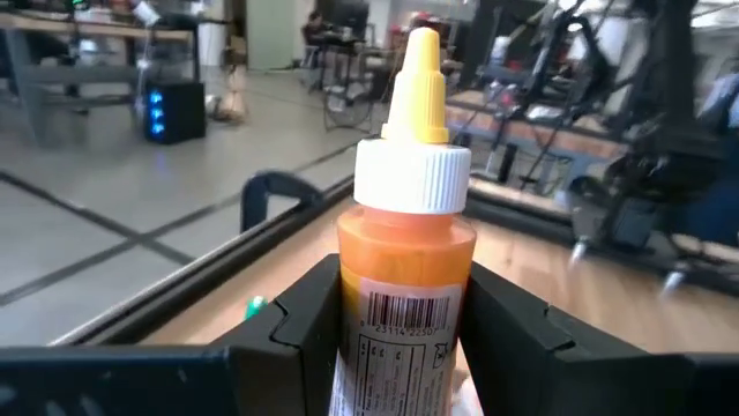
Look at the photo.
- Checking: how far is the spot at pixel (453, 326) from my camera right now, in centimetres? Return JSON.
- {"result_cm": 8.8}
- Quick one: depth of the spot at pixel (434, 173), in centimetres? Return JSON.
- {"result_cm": 7.9}
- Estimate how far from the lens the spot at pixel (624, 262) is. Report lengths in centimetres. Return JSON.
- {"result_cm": 46.4}
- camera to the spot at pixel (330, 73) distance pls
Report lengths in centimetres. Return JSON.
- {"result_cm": 572.9}
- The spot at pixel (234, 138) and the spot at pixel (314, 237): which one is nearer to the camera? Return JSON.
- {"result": "spot at pixel (314, 237)"}
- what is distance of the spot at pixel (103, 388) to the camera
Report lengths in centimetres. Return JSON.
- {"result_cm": 3.5}
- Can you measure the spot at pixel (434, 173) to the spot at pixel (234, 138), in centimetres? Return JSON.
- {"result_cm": 387.5}
